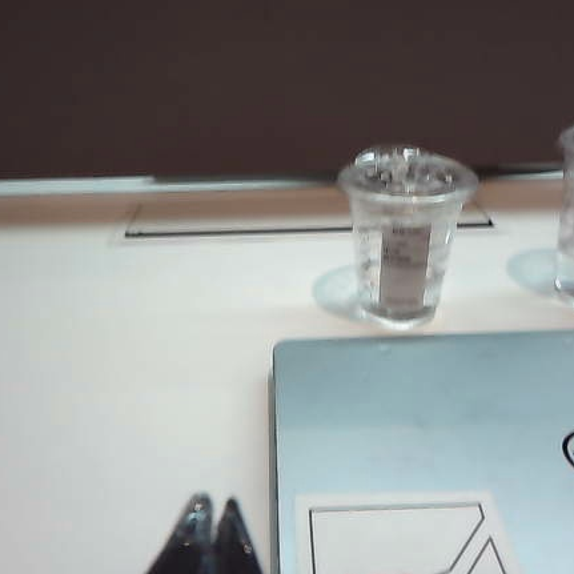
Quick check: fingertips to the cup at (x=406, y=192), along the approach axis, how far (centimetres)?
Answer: 31.5 cm
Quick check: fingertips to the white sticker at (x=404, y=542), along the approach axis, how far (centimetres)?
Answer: 10.9 cm
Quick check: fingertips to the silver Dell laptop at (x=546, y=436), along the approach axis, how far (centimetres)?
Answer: 17.3 cm
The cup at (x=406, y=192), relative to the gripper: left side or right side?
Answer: right
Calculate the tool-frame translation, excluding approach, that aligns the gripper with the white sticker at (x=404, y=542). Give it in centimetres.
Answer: right by 6.4 cm; down by 14.8 cm
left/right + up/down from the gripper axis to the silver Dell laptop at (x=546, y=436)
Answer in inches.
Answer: right by 5.8 in; down by 5.7 in
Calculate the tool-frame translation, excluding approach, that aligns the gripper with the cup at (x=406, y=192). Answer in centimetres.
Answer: right by 9.4 cm; down by 6.6 cm
